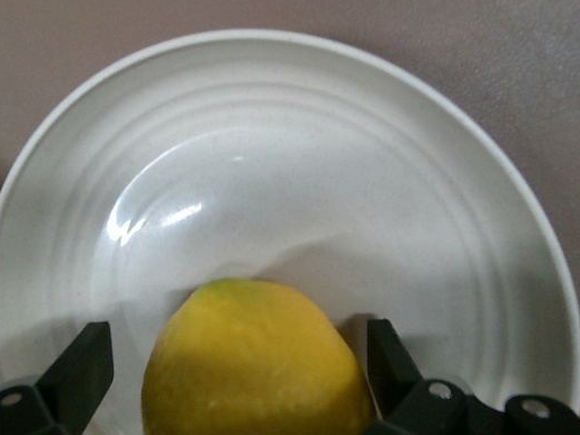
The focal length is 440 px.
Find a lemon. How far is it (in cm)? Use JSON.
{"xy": [250, 360], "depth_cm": 11.3}
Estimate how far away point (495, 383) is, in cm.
13.0
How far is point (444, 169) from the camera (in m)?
0.13
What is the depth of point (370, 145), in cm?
13.6
